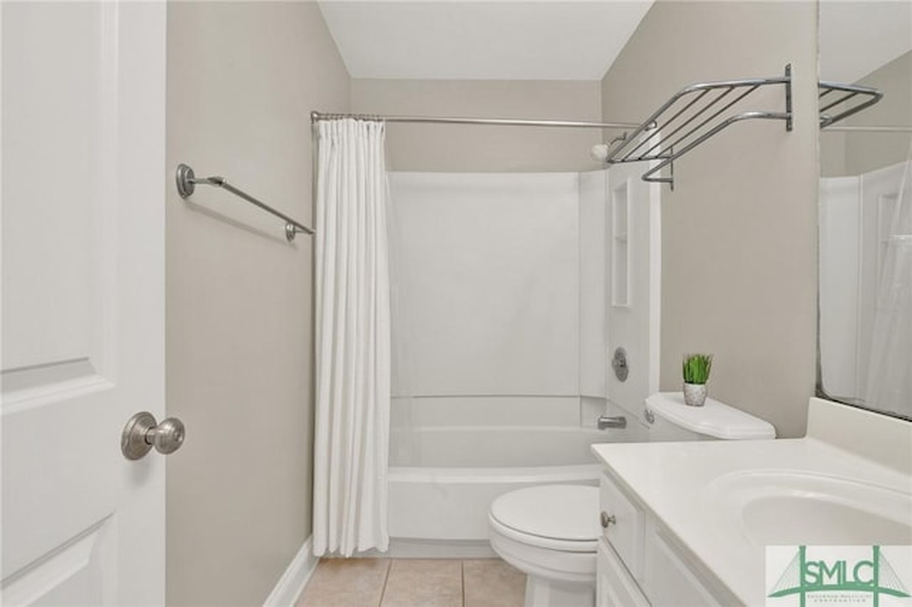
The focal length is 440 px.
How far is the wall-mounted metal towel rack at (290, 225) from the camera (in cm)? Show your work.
Edges: (175, 177), (315, 233)
True size ≈ 34.3 cm
Apparent size = √((315 - 175)² + (233 - 177)²) = 151 px
Depth = focal length · true size / apparent size = 440 · 34.3 / 151 = 99.9 cm
